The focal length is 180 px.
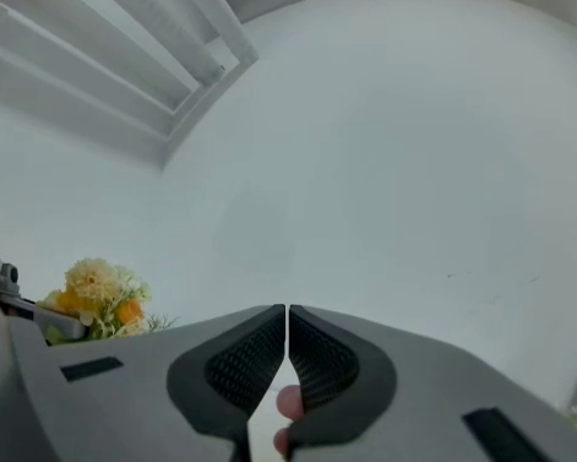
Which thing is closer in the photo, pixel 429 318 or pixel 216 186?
pixel 429 318

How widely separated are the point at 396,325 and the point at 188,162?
2.938ft

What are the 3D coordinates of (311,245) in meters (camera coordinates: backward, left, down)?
(-0.472, -0.060, 0.038)

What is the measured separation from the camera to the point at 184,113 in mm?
751

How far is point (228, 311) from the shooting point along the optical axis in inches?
21.39

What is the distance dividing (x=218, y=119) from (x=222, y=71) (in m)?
0.314

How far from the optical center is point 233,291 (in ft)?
1.782

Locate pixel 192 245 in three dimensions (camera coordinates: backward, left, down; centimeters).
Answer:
(-61.9, 34.0, 5.6)

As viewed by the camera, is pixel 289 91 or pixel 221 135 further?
pixel 221 135

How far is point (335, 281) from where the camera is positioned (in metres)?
0.444

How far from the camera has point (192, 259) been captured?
61.4 centimetres

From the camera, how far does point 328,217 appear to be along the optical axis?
46.3 cm

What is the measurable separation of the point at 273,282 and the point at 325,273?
0.143 m

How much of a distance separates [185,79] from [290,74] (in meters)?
0.577

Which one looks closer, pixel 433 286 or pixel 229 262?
pixel 433 286

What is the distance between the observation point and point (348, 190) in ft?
1.480

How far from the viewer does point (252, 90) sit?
23.87 inches
